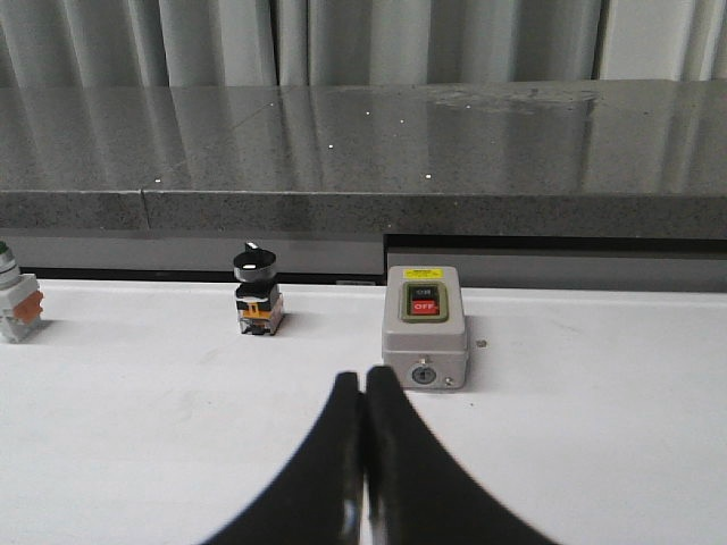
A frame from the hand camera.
Considering only width, is the grey boxy switch housing too wide to pass between fingers opened to 0.07 m?
A: No
B: Yes
A

If the black-capped switch stays put, which way does the grey boxy switch housing go to reach it, right or left?
A: right
B: left
B

